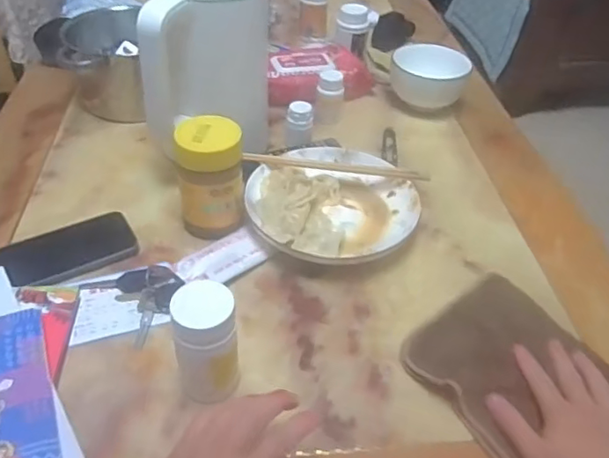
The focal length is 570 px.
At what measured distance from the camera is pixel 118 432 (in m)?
0.473

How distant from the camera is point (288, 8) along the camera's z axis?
1.166 meters

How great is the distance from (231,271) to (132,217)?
6.10 inches

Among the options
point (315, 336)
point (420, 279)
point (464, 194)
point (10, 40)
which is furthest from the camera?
point (10, 40)

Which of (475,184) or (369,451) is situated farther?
(475,184)

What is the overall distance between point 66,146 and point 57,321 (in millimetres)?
338

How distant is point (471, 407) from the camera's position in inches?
19.51

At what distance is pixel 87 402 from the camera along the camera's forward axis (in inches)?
19.15

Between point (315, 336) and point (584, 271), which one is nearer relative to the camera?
point (315, 336)

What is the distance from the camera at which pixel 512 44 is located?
5.628 feet

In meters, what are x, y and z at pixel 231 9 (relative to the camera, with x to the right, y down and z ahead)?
(-0.083, -0.247, 0.637)

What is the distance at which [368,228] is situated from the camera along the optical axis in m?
0.669

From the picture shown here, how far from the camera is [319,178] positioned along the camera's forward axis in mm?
690

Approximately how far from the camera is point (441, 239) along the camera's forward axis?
676 millimetres

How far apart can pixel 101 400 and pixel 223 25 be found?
1.364ft

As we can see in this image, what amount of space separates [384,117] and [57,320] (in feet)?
1.841

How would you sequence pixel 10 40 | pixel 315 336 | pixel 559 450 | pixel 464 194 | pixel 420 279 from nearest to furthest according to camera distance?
1. pixel 559 450
2. pixel 315 336
3. pixel 420 279
4. pixel 464 194
5. pixel 10 40

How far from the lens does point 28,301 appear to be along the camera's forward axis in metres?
0.544

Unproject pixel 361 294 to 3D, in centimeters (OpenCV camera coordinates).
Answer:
(6.0, 7.0, 60.2)

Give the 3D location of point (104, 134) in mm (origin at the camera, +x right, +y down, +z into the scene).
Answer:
(-285, -135, 806)

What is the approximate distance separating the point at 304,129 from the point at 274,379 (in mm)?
385

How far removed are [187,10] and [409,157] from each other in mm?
360

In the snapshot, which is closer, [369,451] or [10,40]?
[369,451]
